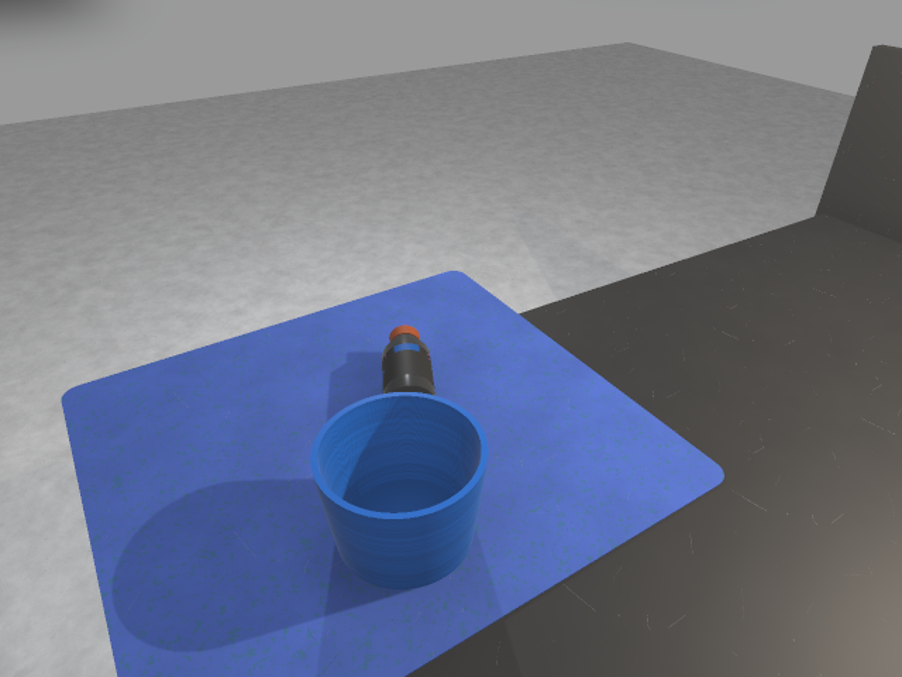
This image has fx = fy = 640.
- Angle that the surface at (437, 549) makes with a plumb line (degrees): 6
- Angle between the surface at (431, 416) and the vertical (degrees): 5
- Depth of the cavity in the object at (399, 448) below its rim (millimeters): 78
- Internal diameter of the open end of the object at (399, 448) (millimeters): 108
